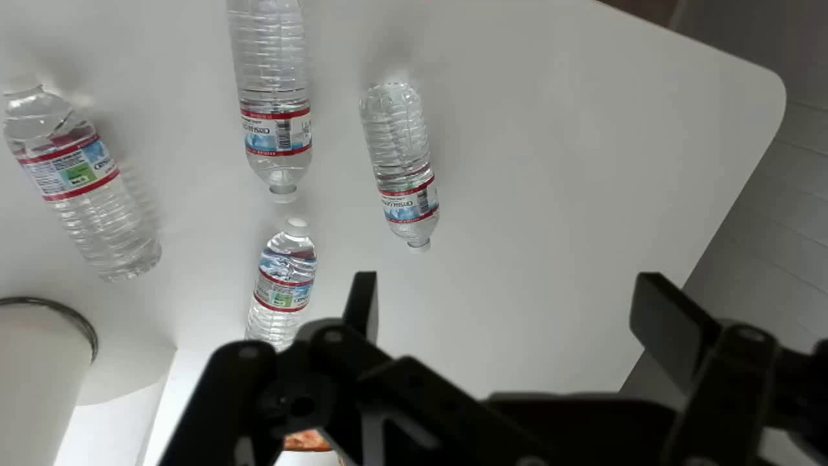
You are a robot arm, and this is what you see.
the label @ column 277, row 133 width, estimated (metres): 0.039
